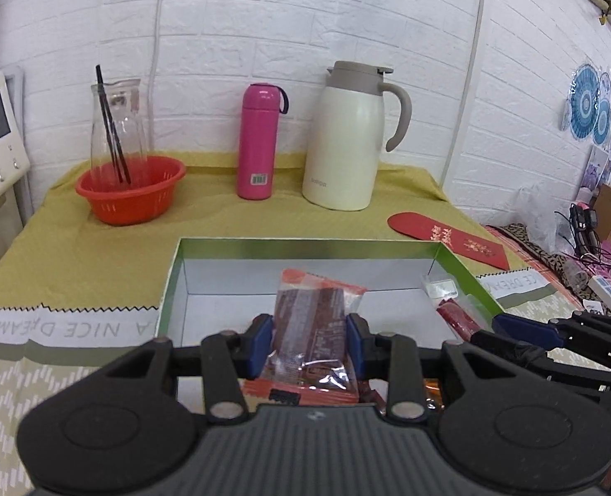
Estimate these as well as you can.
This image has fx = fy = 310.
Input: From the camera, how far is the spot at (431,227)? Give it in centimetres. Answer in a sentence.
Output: The spot at (431,227) lies at roughly 51.4 cm from the camera.
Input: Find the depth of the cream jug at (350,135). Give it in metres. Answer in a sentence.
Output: Measured from the camera, the cream jug at (350,135) is 0.478 m away.
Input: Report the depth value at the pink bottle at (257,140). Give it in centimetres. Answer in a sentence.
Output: The distance between the lens and the pink bottle at (257,140) is 48.2 cm.
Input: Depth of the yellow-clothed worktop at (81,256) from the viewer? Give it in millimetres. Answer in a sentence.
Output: The distance from the camera to the yellow-clothed worktop at (81,256) is 322 mm.
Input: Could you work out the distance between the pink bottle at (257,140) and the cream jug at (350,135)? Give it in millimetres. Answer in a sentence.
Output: In the real scene, the pink bottle at (257,140) and the cream jug at (350,135) are separated by 152 mm, point to point.
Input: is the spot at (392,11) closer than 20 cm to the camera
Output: no
